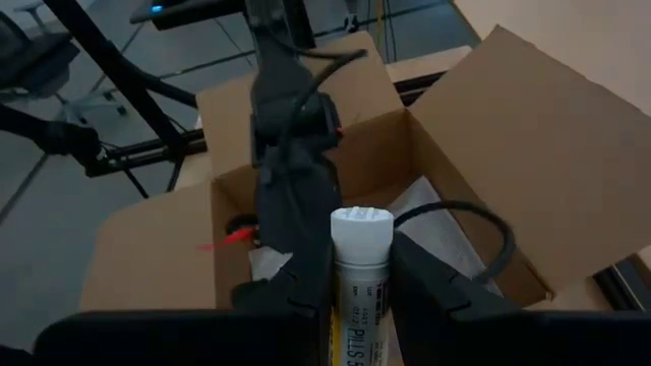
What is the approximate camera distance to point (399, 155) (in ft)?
1.703

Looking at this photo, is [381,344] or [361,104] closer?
[381,344]

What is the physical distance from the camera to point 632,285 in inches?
15.99

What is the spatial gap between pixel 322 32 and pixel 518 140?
7.906 feet

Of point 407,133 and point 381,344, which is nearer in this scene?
point 381,344

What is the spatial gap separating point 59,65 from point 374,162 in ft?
8.753

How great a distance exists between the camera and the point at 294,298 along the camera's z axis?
61mm

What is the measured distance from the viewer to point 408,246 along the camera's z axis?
9.0 cm

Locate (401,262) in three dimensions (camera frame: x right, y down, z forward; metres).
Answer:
(0.019, 0.020, 0.083)

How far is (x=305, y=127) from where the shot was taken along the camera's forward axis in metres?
0.292

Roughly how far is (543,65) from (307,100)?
0.884 ft

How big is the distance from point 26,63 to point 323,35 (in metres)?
1.947

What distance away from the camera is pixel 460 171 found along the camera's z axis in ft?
1.250

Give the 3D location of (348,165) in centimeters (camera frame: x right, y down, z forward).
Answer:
(3.3, -3.0, 51.4)

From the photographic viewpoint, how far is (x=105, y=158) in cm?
86.5

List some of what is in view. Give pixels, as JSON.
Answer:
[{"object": "yellow label", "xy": [336, 338]}]

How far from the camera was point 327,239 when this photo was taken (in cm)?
9.4

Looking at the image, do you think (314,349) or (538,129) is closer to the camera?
(314,349)
